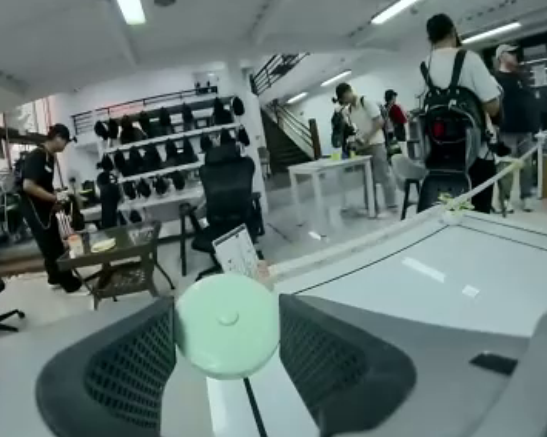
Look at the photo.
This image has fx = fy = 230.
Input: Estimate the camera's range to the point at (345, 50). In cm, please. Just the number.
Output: 380.7
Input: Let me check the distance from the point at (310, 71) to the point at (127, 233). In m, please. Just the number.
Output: 5.390
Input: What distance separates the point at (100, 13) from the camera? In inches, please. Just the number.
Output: 56.4
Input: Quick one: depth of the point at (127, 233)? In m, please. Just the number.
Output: 1.462
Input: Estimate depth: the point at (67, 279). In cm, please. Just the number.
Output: 181.6
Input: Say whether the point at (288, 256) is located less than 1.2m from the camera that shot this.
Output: Nope.
